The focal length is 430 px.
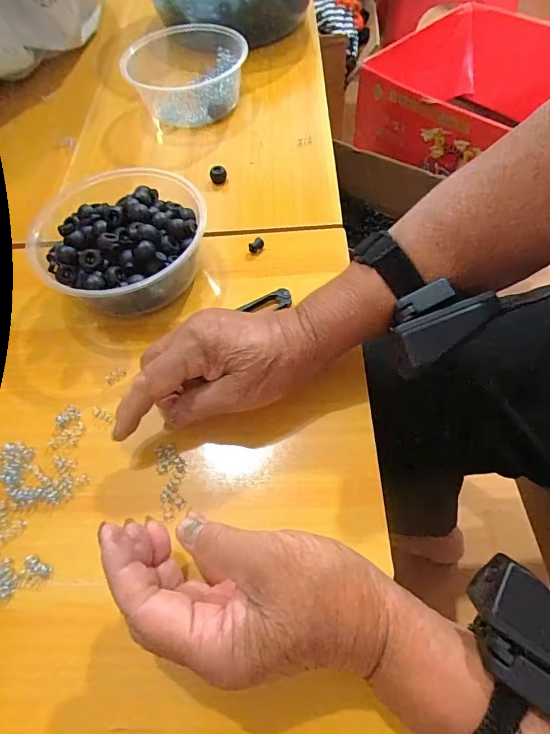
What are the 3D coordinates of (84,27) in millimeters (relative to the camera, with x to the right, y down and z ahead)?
(-269, -480, 602)

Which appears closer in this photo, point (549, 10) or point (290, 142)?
point (290, 142)

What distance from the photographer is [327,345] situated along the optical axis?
0.904 ft

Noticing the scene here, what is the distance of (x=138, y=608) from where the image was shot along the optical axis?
0.634ft

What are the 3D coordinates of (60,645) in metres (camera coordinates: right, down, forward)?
(-0.125, 0.162, 0.249)

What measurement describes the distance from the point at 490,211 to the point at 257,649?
25.8 cm

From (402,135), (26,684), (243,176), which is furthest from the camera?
(402,135)

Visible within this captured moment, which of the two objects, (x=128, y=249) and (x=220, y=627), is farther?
(x=128, y=249)

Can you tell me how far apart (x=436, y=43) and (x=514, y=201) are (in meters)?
0.939

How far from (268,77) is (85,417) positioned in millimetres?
489

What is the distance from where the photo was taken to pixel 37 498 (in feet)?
0.950

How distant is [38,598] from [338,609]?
7.51 inches

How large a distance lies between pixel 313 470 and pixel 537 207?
207mm

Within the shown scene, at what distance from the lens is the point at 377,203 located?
0.937 m

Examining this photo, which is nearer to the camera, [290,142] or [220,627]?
[220,627]

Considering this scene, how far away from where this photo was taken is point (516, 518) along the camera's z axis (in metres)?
0.703

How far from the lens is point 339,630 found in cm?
18.8

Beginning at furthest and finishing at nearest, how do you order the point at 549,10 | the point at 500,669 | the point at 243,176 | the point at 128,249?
the point at 549,10 → the point at 243,176 → the point at 128,249 → the point at 500,669

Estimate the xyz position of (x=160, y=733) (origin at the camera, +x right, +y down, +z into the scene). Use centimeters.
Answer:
(-6.1, 19.5, 22.7)

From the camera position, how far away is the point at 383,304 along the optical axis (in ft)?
0.887

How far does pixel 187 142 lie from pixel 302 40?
0.246 m

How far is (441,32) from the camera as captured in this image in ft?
2.982

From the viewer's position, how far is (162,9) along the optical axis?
549mm
